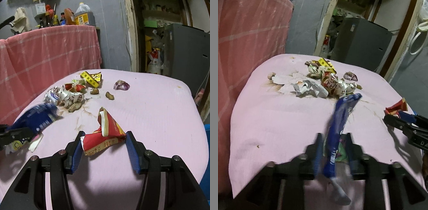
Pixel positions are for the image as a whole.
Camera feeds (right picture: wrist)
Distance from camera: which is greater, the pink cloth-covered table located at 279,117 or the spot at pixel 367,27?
the spot at pixel 367,27
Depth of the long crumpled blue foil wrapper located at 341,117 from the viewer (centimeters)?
around 12 centimeters
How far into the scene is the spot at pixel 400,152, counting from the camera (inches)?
around 5 inches
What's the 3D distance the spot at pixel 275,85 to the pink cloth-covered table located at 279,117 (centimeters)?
around 8 centimeters
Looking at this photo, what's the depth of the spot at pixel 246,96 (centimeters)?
around 16 centimeters
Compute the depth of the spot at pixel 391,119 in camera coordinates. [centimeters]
around 16 centimeters
